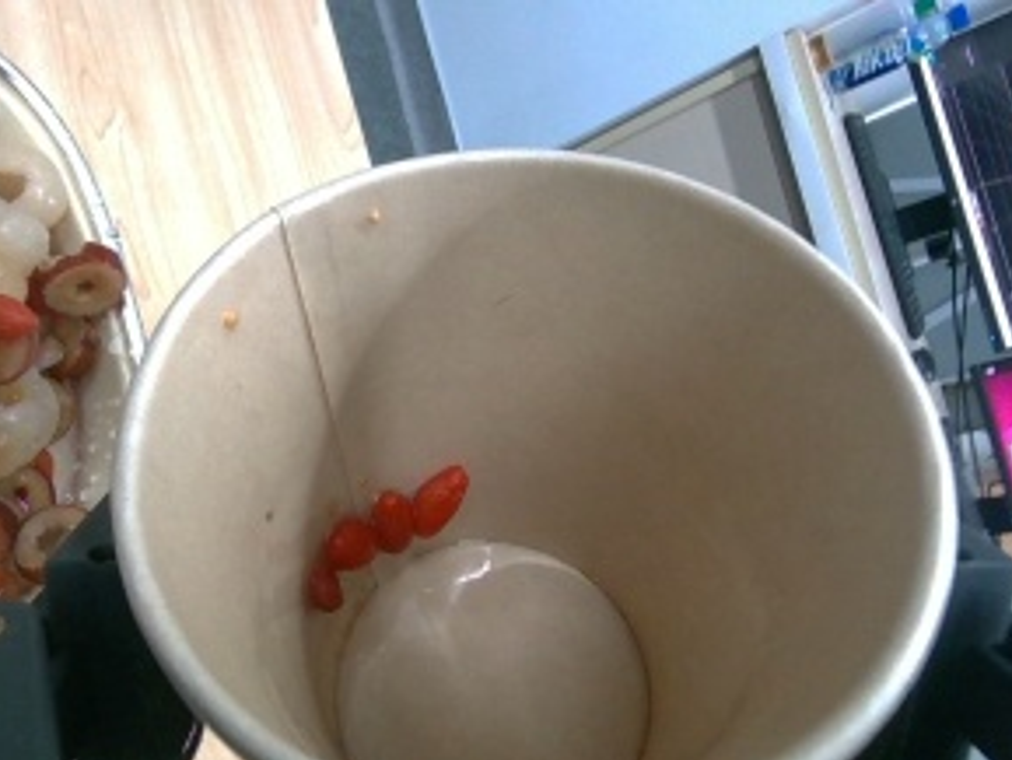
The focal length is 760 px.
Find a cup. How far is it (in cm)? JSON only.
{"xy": [663, 383], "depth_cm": 10.5}
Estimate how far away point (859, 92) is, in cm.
149.1
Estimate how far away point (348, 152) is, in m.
0.46
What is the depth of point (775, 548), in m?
0.09
